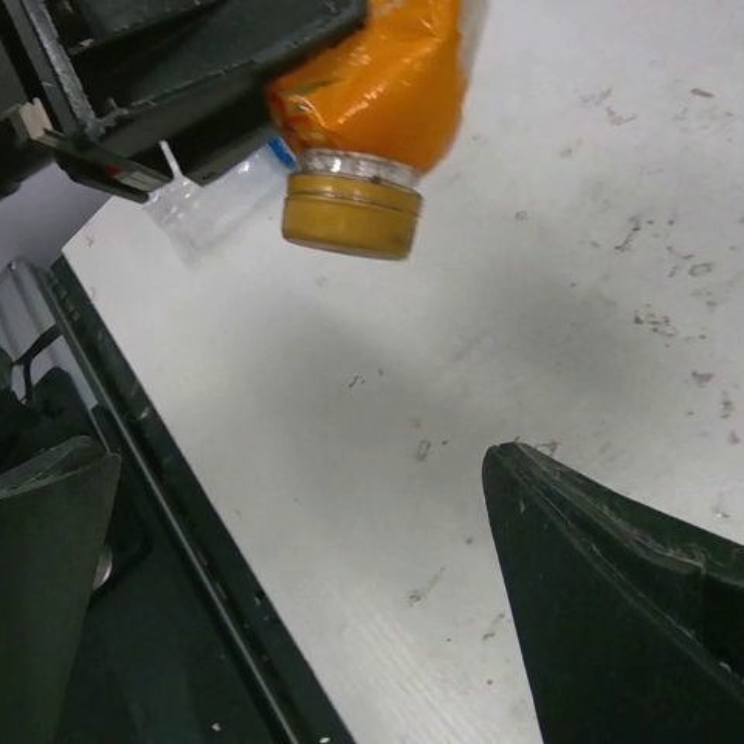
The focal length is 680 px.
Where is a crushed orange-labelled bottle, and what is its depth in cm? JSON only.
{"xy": [368, 101], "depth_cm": 17.5}
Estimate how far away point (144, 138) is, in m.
0.188
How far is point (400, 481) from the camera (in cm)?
33.4
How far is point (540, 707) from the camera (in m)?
0.117
